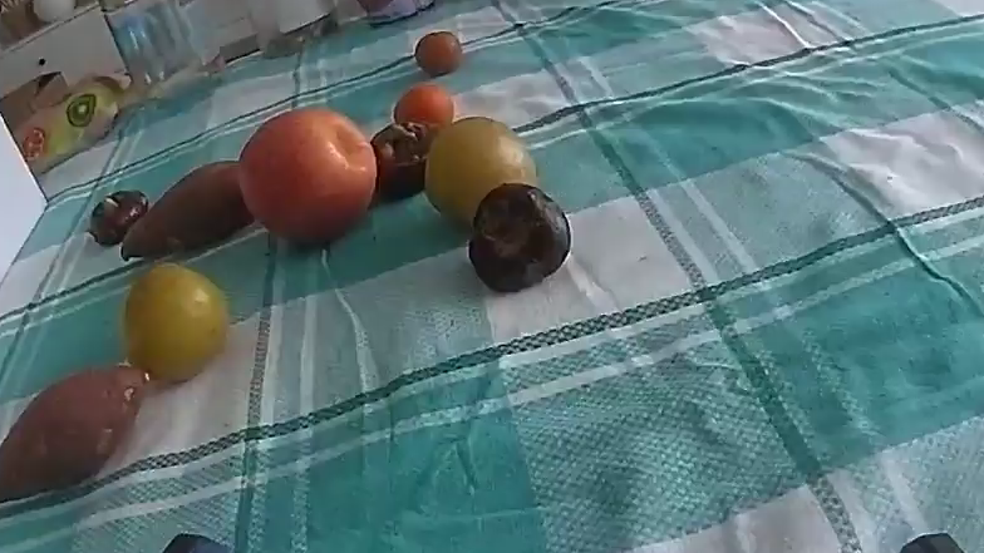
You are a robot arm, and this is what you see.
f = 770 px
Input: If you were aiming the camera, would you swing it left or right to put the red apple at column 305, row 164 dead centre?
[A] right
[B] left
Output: [B]
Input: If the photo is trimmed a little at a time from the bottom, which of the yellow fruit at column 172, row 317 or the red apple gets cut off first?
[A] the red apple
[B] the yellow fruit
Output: [B]
